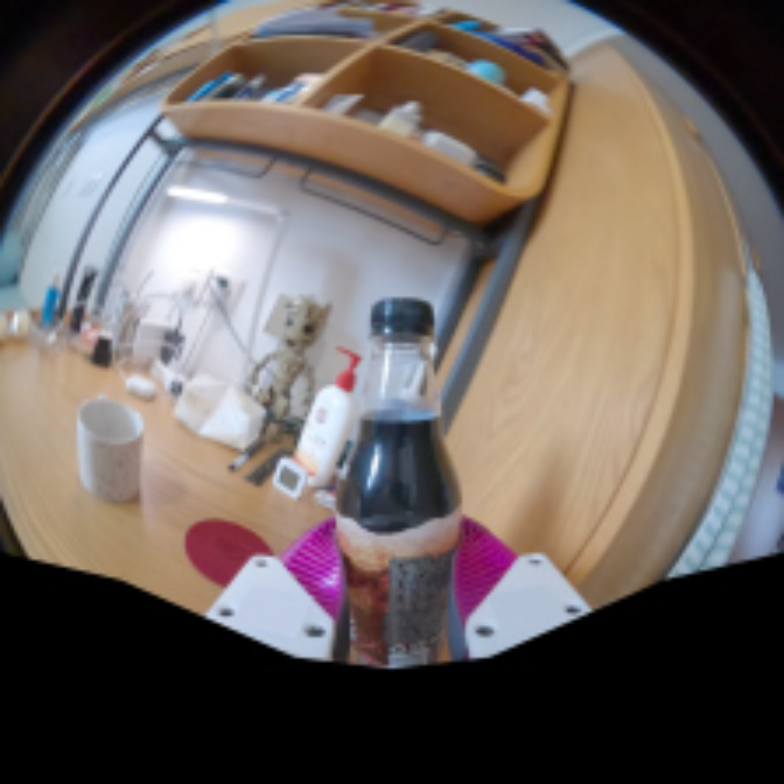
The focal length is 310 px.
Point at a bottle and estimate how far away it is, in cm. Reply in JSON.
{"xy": [397, 516], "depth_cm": 9.6}
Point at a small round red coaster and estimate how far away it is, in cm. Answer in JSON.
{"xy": [218, 551], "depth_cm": 21.3}
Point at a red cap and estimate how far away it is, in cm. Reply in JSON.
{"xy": [348, 379], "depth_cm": 42.2}
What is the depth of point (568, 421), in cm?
25.0
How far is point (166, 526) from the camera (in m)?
0.199
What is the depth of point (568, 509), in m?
0.207
